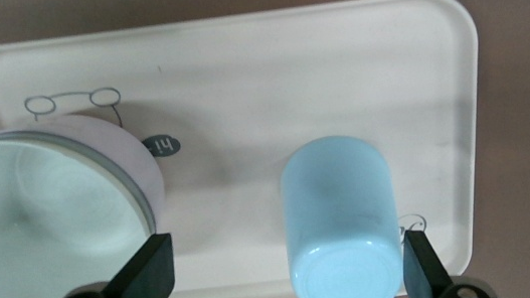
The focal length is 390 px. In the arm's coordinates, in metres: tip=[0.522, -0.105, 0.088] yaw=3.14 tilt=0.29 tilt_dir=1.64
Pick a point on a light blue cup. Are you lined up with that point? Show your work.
Light blue cup: pixel (342, 228)
Spot straight below the gripper: (295, 135)
Offset right in the image: about 0.024 m
Offset up in the image: about -0.009 m
Image right, in the arm's axes = (cos(yaw), sin(yaw)) = (cos(3.14), sin(3.14)) = (-1.000, 0.002)
Image up, in the arm's axes = (-sin(yaw), cos(yaw)) = (-0.002, -1.000)
Move = offset right * image right + offset up * image up = 0.024 * (-1.000, 0.002) + (-0.009) * (-0.002, -1.000) = (-0.024, 0.009) m
Target = tip + move = (0.522, -0.105) + (-0.024, 0.009) = (0.498, -0.096) m
Distance to move = sqrt((-0.024)^2 + 0.009^2) = 0.026 m
Lined up (within 0.02 m)? 0.026 >= 0.02, so no
